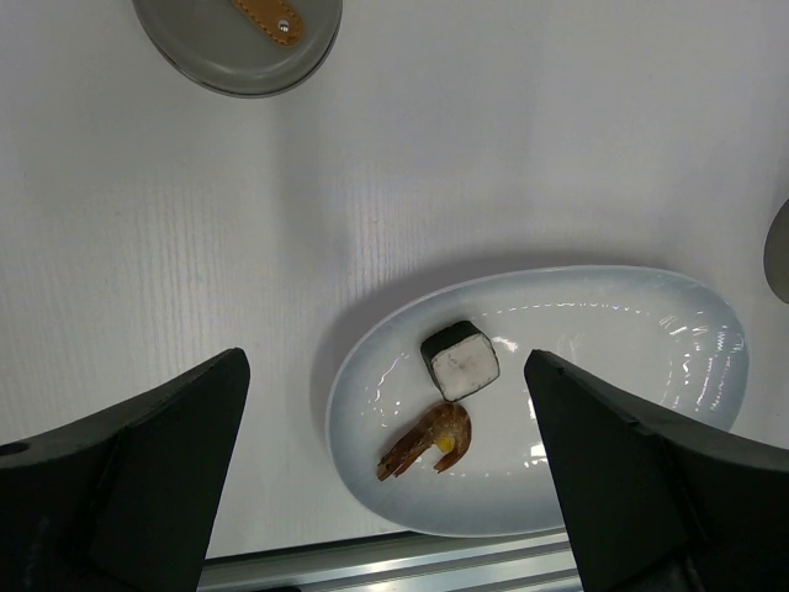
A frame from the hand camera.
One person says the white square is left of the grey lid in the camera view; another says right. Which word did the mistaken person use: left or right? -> left
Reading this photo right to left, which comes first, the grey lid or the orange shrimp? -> the orange shrimp
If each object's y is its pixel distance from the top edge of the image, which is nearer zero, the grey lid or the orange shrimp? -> the grey lid
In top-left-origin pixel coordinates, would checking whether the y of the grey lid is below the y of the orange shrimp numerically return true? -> yes
